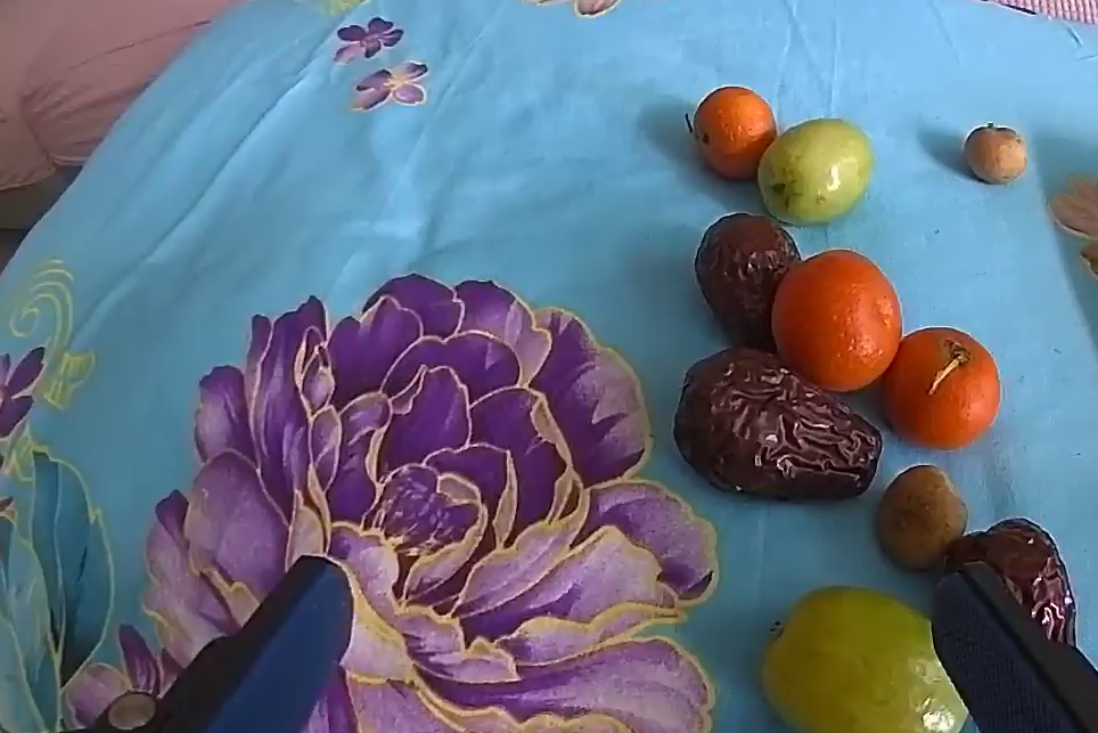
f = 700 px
If the image were displayed upside down on a monitor, which of the large green fruit at (854,673) or the wrinkled dark brown dried date at (753,426) would a viewer see further down the screen?
The wrinkled dark brown dried date
If the items were numbered upward starting from the bottom of the picture, which of the small brown fruit at (918,513) or the large green fruit at (854,673) gets the smaller number?
The large green fruit
If you stood in front of the camera facing into its lens, which hand would be on the side of the large green fruit at (854,673): right or left?
Left
If a detector's box slid from the wrinkled dark brown dried date at (753,426) onto the small brown fruit at (918,513) by mistake, did it slide right or left?
Right
